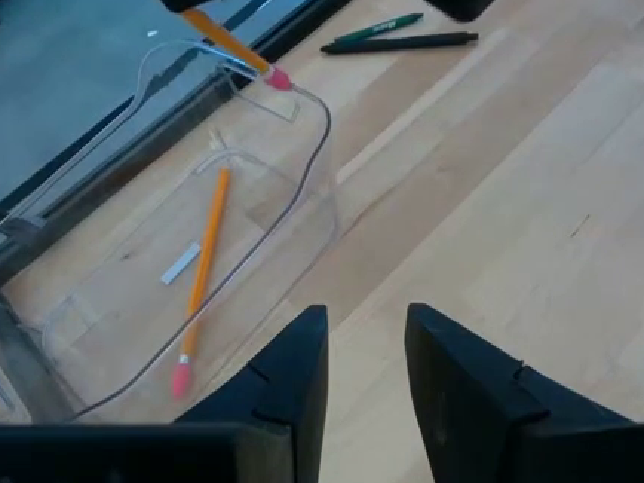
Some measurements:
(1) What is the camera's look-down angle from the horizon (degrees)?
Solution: 59°
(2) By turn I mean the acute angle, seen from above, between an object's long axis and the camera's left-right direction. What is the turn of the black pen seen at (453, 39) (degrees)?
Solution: 8°
